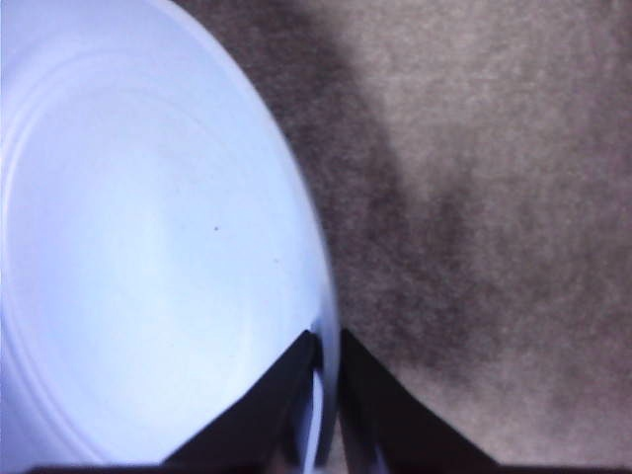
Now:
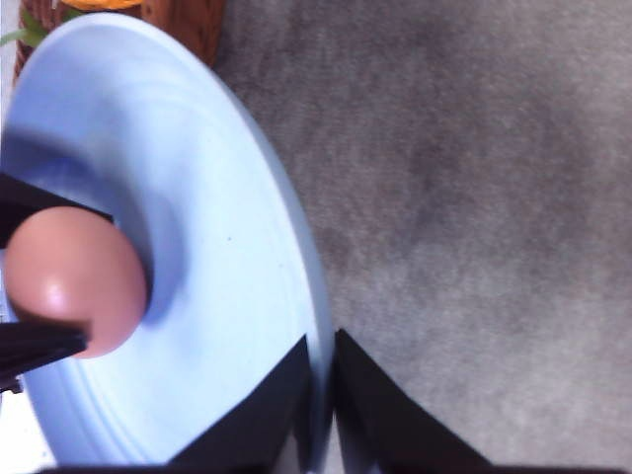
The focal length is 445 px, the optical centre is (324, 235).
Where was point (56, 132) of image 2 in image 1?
out of view
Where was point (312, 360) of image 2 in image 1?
on the gripper
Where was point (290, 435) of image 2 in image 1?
on the gripper
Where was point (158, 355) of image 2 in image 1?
out of view
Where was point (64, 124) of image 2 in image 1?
out of view
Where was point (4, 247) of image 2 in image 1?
out of view
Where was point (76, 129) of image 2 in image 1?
out of view
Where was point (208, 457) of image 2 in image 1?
on the gripper
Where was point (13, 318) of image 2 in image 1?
out of view
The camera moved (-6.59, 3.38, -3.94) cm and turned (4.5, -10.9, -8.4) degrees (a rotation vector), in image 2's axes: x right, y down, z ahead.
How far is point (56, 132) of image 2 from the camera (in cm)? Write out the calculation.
Match in image 1: out of view, so can't triangulate
Estimated depth ≈ 18.7 cm
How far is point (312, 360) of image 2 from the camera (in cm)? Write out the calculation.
Match in image 1: it moves with the camera, so can't triangulate
Estimated depth ≈ 10.1 cm
